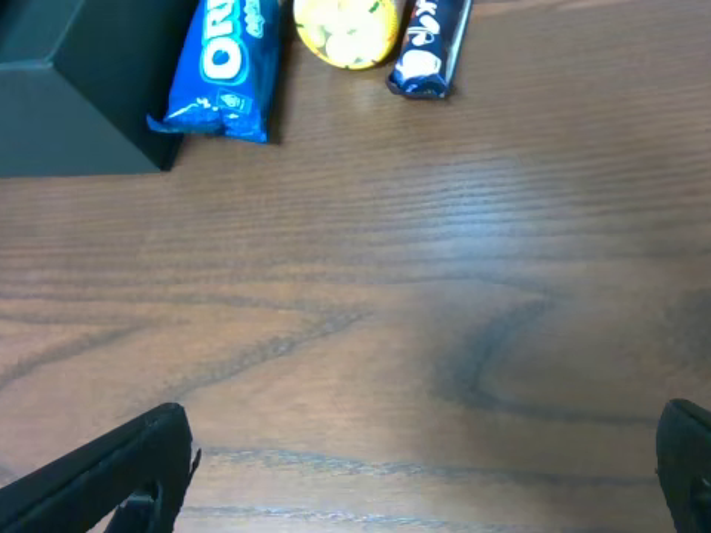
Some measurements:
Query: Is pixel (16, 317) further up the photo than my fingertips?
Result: yes
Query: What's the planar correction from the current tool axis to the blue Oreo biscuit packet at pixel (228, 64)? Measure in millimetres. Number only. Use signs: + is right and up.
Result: [-100, +63]
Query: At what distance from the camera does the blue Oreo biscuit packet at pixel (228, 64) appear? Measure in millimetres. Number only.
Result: 252
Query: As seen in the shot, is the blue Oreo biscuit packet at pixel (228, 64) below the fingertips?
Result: no
